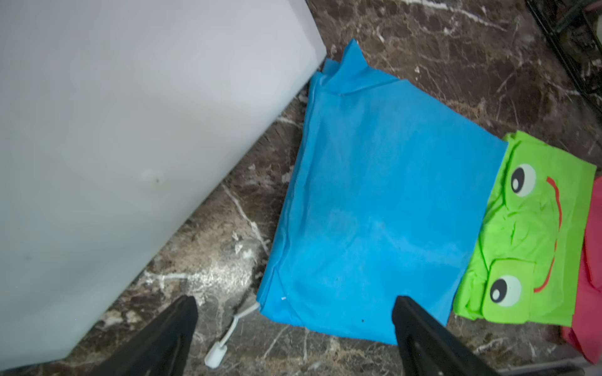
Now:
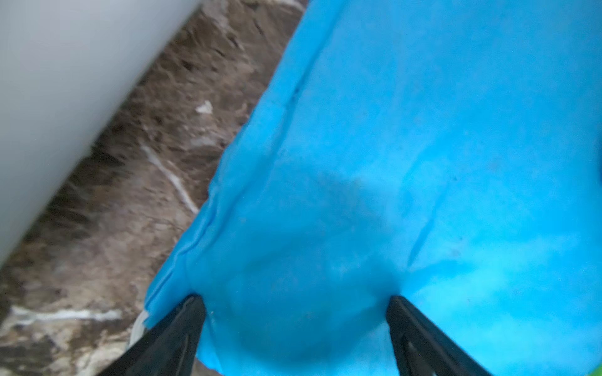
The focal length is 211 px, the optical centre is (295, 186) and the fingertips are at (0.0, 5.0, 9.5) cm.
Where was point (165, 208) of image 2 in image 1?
[230, 215]
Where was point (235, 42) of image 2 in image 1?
[267, 138]
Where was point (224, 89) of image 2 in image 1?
[261, 158]
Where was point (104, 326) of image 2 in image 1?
[191, 283]
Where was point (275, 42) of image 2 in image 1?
[284, 138]
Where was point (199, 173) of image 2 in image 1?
[247, 198]
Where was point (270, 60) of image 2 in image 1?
[282, 146]
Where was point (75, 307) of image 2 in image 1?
[177, 271]
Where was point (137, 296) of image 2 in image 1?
[211, 265]
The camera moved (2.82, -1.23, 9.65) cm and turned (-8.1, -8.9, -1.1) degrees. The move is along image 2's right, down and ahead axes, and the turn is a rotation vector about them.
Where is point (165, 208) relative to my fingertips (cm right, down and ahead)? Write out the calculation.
In image 1: (230, 215)
Lens distortion: small
With the camera's turn undone = (230, 215) rotated by (8.1, 8.9, 1.1) degrees = (265, 184)
Shift in x = 265 - 165 = 100 px
Pixels from centre = 265 - 295 = -30 px
Depth = (focal length · move right - pixels from centre · move ahead) / shift = (211 · 2.82 - (-30) · 9.65) / 100 = (595.02 - (-289.5)) / 100 = 884.52 / 100 = 8.8 cm
Right of the camera = (x - centre x) · depth / focal length = (165 - 295) · 8.8 / 211 = -5.4 cm
Down from the camera = (y - centre y) · depth / focal length = (208 - 186) · 8.8 / 211 = 0.9 cm
From the fingertips = (right, down, depth) - fingertips = (-5.4, 0.9, 8.8) - (0.0, 5.0, 9.5) = (-5.4, -4.1, -0.7) cm
Between the fingers? no
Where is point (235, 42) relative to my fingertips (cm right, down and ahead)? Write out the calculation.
In image 1: (267, 138)
Lens distortion: small
With the camera's turn undone = (267, 138) rotated by (8.1, 8.9, 1.1) degrees = (301, 106)
Shift in x = 301 - 235 = 66 px
Pixels from centre = 301 - 295 = 6 px
Depth = (focal length · move right - pixels from centre · move ahead) / shift = (211 · 2.82 - 6 · 9.65) / 66 = (595.02 - 57.9) / 66 = 537.12 / 66 = 8.1 cm
Right of the camera ≈ -2.3 cm
Down from the camera ≈ -5.2 cm
From the fingertips = (right, down, depth) - fingertips = (-2.3, -5.2, 8.1) - (0.0, 5.0, 9.5) = (-2.3, -10.2, -1.4) cm
Between the fingers? no
